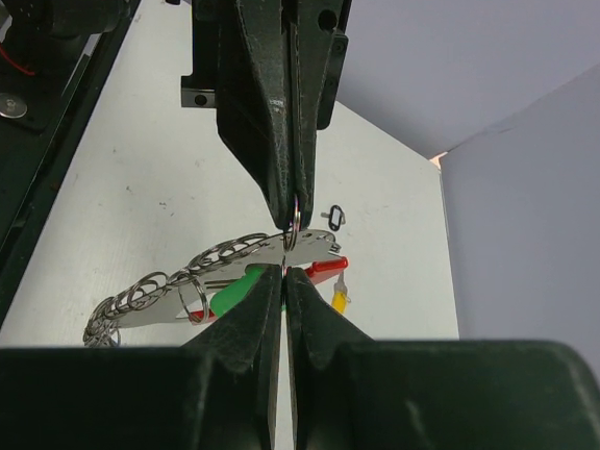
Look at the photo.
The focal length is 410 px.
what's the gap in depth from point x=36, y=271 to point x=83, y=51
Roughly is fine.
Something like 0.12 m.
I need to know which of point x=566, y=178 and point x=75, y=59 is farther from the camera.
Farther: point x=566, y=178
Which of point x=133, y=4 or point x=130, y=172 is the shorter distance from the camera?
Point x=130, y=172, I think.
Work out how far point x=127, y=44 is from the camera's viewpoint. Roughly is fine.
0.55 m from the camera.
